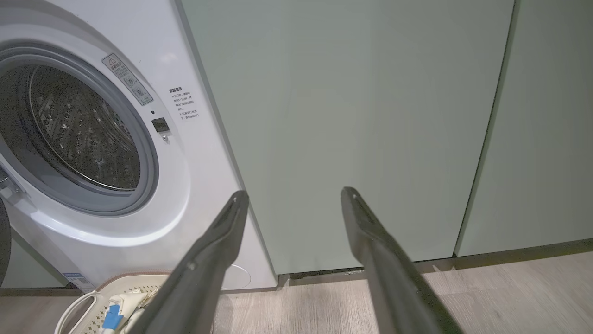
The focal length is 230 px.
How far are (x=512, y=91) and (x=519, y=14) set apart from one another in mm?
100

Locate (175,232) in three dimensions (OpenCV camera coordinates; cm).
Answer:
(-25.2, 13.7, 47.5)

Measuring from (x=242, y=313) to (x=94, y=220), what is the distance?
408 millimetres

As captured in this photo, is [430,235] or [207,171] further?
[430,235]

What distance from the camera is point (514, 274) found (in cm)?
52.4

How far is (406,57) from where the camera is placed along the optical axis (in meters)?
0.295

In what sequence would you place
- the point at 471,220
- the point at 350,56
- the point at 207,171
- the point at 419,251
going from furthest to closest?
the point at 419,251, the point at 471,220, the point at 207,171, the point at 350,56

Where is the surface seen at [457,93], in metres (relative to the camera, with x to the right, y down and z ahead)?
(0.233, -0.106, 0.318)

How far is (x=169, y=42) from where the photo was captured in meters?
0.290

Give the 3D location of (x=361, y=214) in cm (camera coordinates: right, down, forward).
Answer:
(2.6, 1.8, 8.9)

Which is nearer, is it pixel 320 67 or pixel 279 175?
pixel 320 67

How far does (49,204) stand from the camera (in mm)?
471

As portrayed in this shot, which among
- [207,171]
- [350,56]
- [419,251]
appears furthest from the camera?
[419,251]

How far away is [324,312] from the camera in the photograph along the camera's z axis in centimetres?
53.1

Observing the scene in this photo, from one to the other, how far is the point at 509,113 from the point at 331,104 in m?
0.271

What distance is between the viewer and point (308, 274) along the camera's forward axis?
58.0 centimetres

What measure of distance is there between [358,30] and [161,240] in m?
0.541

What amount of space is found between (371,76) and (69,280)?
2.998ft

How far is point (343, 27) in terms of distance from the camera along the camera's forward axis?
27.8 cm

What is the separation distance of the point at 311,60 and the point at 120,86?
290mm

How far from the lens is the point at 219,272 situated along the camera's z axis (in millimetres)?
74

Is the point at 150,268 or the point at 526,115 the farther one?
the point at 150,268

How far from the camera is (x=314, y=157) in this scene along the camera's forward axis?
376mm
